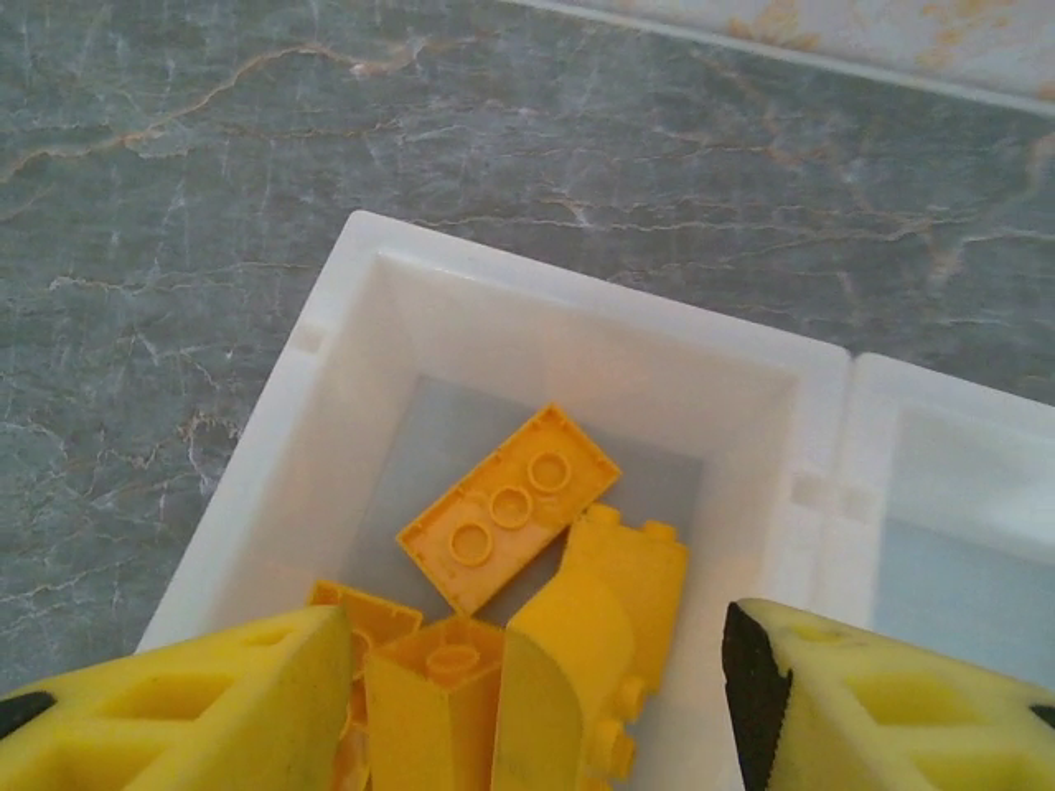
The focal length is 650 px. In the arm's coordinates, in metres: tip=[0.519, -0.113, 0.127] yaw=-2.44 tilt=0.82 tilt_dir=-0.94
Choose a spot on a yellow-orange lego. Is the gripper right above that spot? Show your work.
Yellow-orange lego: at (572, 688)
Where the gripper would land: (517, 639)
Gap right in the picture ≈ 0.011 m
Gap up in the picture ≈ -0.009 m
Picture right, in the arm's axes = (cos(yaw), sin(yaw)) = (cos(-2.44), sin(-2.44)) = (-0.764, -0.645)
Picture up, in the arm's axes = (-sin(yaw), cos(yaw)) = (0.645, -0.764)
Move = gap right × picture right + gap up × picture up = 0.011 × (-0.764, -0.645) + (-0.009) × (0.645, -0.764) = (-0.014, 0.000) m
New position = tip + move = (0.519, -0.113) + (-0.014, 0.000) = (0.505, -0.113) m
Distance to move = √((-0.014)² + 0.000²) = 0.014 m
Lined up (within 0.02 m)? 0.014 < 0.02, so yes
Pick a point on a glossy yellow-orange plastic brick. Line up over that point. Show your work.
Glossy yellow-orange plastic brick: at (525, 493)
Where the gripper would land: (517, 639)
Gap right in the picture ≈ 0.005 m
Gap up in the picture ≈ 0.042 m
Picture right, in the arm's axes = (cos(yaw), sin(yaw)) = (cos(-2.44), sin(-2.44)) = (-0.764, -0.645)
Picture up, in the arm's axes = (-sin(yaw), cos(yaw)) = (0.645, -0.764)
Move = gap right × picture right + gap up × picture up = 0.005 × (-0.764, -0.645) + 0.042 × (0.645, -0.764) = (0.023, -0.035) m
New position = tip + move = (0.519, -0.113) + (0.023, -0.035) = (0.542, -0.148) m
Distance to move = √(0.023² + (-0.035)²) = 0.042 m
Lined up already (within 0.02 m)? 0.042 ≥ 0.02, so no
